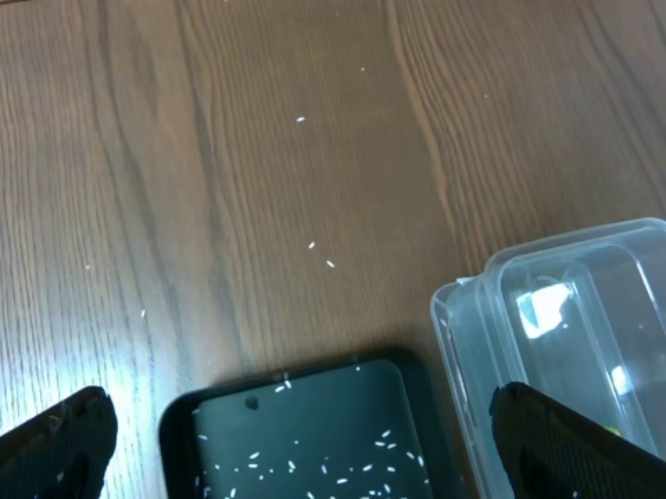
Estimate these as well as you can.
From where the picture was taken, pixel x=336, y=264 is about 36.1 cm away.
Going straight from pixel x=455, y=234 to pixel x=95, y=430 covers 33.1 cm.
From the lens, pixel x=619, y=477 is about 6.3 cm away.
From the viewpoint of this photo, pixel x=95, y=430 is 8.9 cm away.
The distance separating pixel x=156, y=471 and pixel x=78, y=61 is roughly 33.7 cm.
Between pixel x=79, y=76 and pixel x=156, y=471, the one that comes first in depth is pixel x=156, y=471.
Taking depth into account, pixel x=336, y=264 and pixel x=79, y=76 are 26.9 cm apart.
